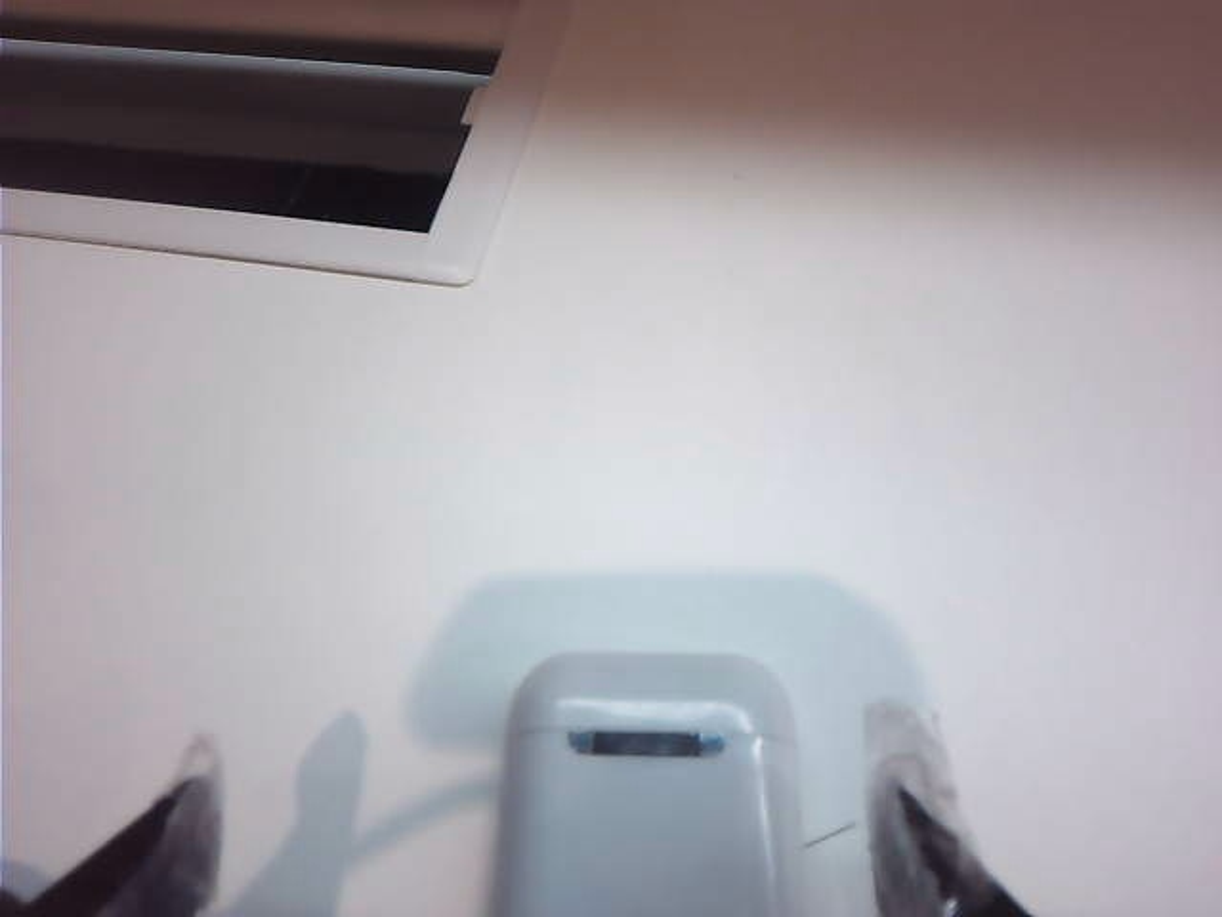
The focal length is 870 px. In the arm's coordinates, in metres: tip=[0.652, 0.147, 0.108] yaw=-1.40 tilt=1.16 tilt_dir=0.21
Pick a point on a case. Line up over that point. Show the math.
Case: at (648, 793)
Going straight down, the gripper lands at: (571, 843)
Gap right in the picture ~ 0.010 m
Gap up in the picture ~ 0.006 m
Picture right, in the arm's axes = (cos(yaw), sin(yaw)) = (cos(-1.40), sin(-1.40)) = (0.170, -0.985)
Picture up, in the arm's axes = (-sin(yaw), cos(yaw)) = (0.985, 0.170)
Move = gap right * picture right + gap up * picture up = 0.010 * (0.170, -0.985) + 0.006 * (0.985, 0.170) = (0.008, -0.009) m
Target = tip + move = (0.652, 0.147) + (0.008, -0.009) = (0.660, 0.138) m
Distance to move = sqrt(0.008**2 + (-0.009)**2) = 0.012 m
Lined up already (within 0.02 m)? 0.012 < 0.02, so yes
